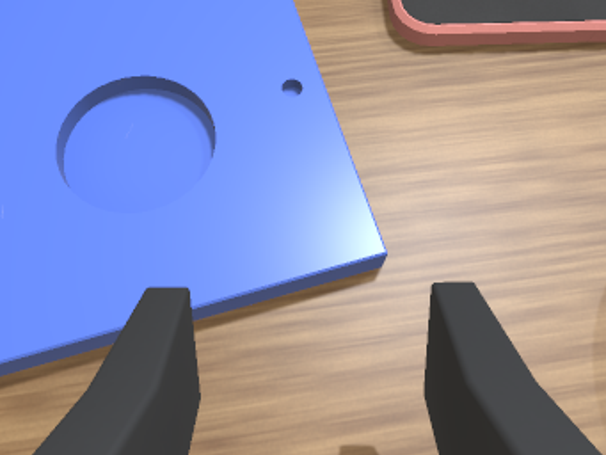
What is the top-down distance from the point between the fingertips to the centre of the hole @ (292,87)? 68 mm
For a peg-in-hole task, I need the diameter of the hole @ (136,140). 37 mm
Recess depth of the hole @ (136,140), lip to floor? 6 mm
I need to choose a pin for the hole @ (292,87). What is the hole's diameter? 5 mm
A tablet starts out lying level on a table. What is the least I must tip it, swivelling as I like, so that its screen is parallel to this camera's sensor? 22°
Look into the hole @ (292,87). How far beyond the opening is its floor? 3 mm
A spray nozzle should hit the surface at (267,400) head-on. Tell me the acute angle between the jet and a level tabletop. 90°
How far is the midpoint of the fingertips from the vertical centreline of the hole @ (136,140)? 66 mm
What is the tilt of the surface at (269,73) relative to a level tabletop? 0°
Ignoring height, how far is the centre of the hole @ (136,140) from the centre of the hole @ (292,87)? 39 mm
